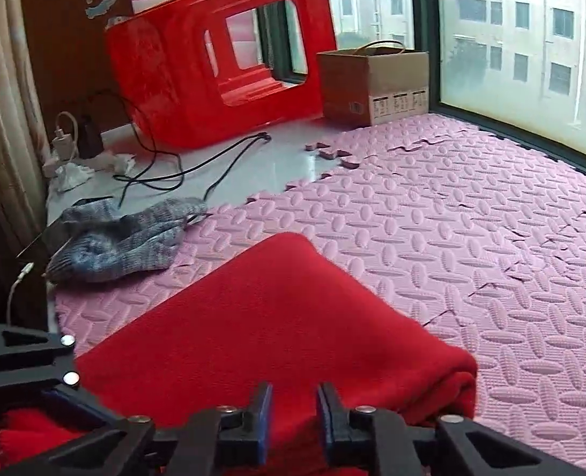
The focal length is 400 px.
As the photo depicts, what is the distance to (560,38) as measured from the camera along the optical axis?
495mm

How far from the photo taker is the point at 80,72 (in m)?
0.862

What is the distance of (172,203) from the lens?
0.399 metres

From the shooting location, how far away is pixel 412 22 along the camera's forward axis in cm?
71.3

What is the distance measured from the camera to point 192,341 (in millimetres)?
203

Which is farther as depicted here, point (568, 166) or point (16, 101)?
point (16, 101)

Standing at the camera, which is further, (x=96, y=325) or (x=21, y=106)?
(x=21, y=106)

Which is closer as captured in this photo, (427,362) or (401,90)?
(427,362)

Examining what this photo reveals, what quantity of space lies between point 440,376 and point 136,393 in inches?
5.88

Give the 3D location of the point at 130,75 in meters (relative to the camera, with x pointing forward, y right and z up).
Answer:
(0.720, -0.325, 0.341)

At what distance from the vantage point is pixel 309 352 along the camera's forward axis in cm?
19.0

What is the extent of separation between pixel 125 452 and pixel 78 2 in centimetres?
109.4

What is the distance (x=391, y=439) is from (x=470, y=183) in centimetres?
46.1

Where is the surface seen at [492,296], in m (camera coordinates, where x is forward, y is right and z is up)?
(0.292, 0.162, -0.043)

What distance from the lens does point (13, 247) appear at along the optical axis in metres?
0.726

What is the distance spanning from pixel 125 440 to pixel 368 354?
13.4 cm

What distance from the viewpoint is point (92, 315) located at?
312mm
